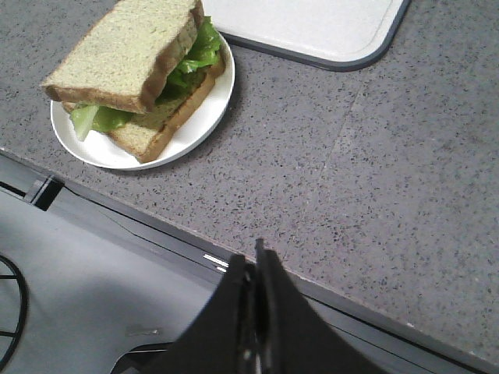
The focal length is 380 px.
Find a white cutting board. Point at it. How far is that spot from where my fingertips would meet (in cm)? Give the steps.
Where the fingertips would meet: pixel (256, 283), depth ~ 11.7 cm
White cutting board: pixel (312, 23), depth ~ 39.0 cm
Forward = object depth - fingertip depth = 39.0 - 11.7 = 27.3 cm
Right of the fingertips ~ 6.3 cm
Down from the fingertips ~ -18.8 cm
Total distance = sqrt(forward**2 + right**2 + down**2) = sqrt(27.3**2 + 6.3**2 + (-18.8)**2) = 33.7 cm
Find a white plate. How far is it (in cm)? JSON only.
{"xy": [198, 125], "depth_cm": 35.5}
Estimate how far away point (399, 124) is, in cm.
33.1
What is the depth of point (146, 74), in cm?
30.3
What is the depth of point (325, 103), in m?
0.353
